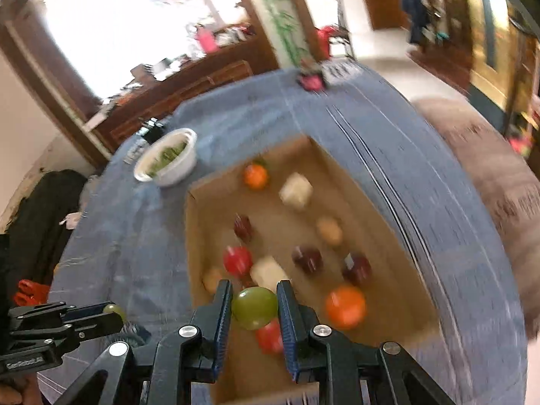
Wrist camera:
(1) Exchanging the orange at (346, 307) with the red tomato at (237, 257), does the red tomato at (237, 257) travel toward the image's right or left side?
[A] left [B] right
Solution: B
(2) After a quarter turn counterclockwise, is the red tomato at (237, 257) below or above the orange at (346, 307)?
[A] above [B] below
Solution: B
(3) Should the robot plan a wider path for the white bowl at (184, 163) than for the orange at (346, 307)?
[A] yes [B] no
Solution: A
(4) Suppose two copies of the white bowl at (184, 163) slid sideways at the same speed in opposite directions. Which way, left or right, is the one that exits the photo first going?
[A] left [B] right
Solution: A
